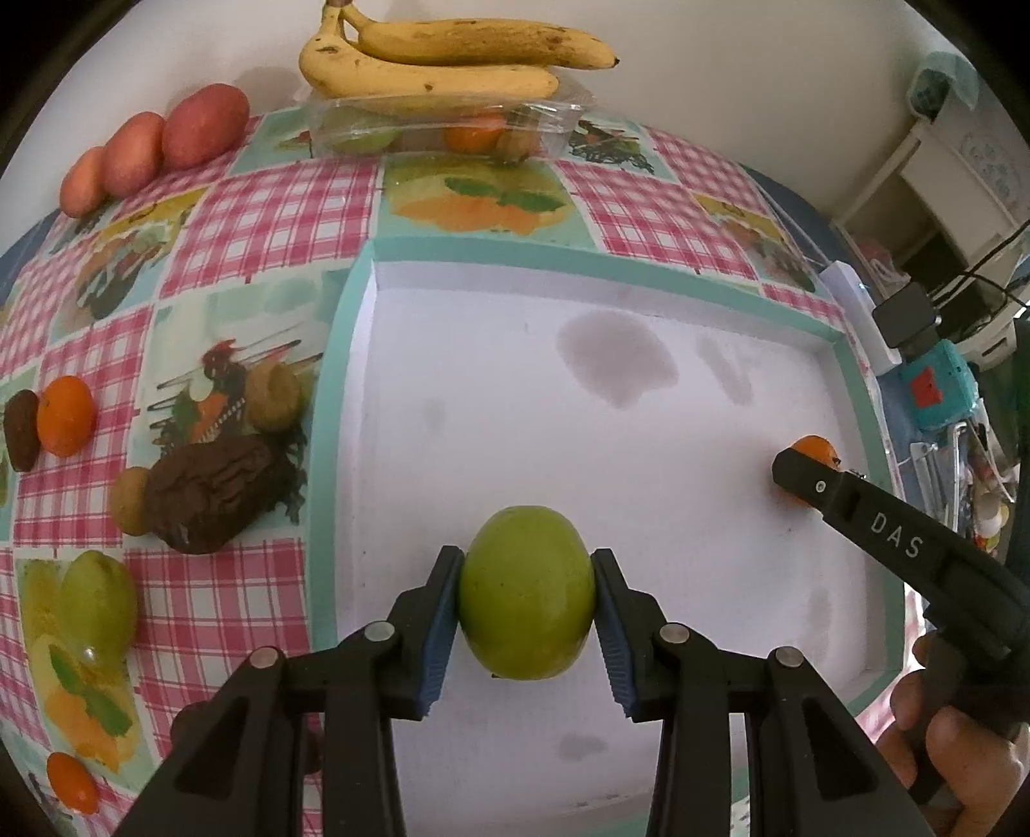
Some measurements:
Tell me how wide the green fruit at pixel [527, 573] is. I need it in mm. 35 millimetres
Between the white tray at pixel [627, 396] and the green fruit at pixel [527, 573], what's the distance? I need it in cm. 9.9 centimetres
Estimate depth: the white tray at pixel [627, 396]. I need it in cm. 16.4 centimetres
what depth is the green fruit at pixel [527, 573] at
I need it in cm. 9.3 centimetres
